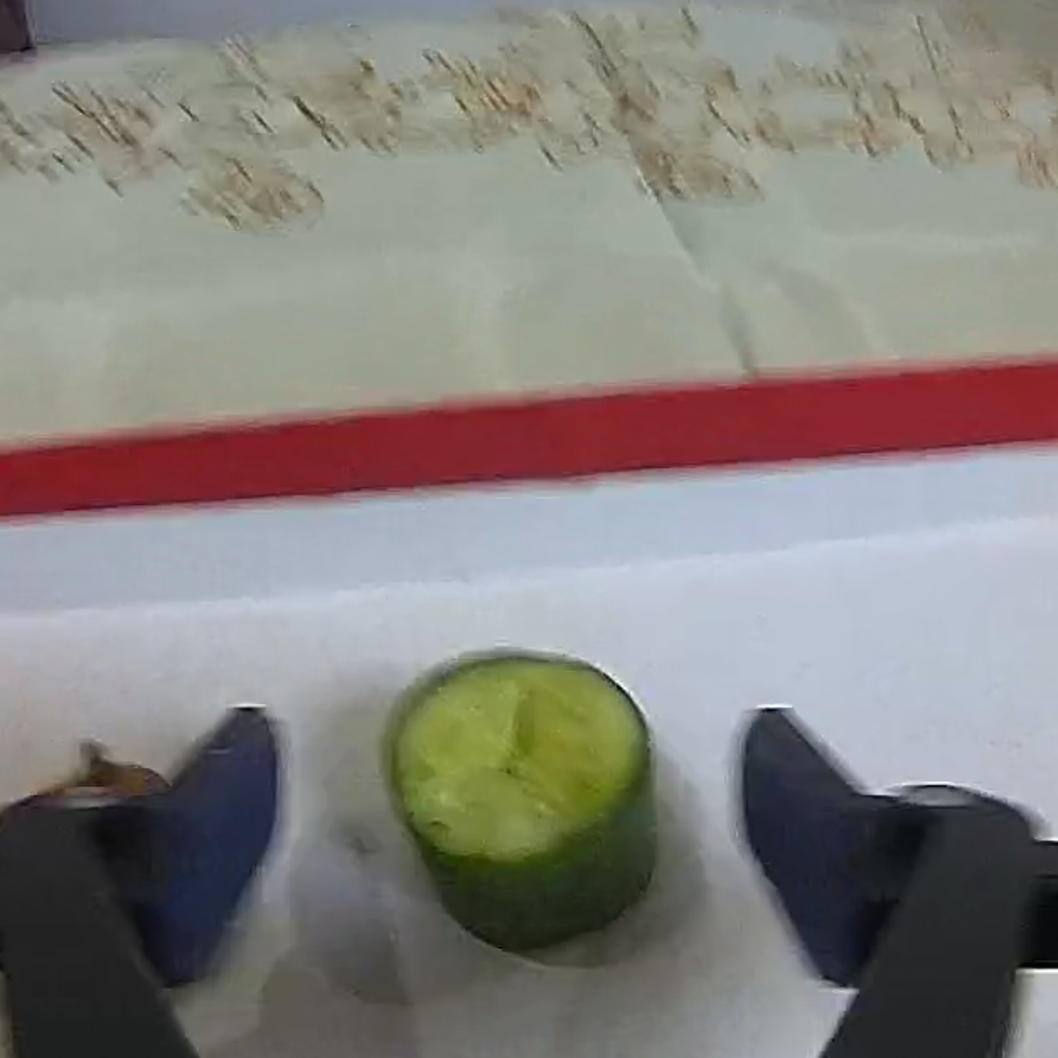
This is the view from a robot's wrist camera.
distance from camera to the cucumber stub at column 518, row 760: 15.3 cm
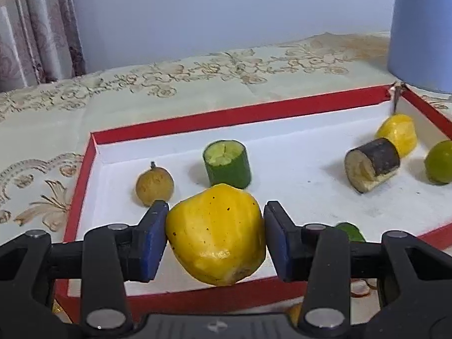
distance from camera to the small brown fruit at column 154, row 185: 27.6 cm
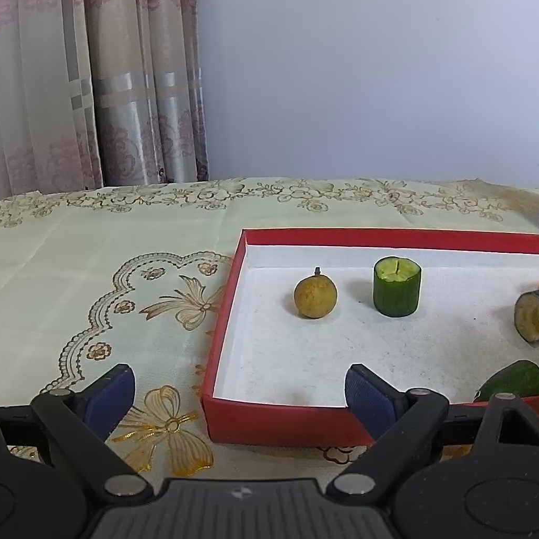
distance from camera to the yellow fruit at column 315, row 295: 25.8 cm
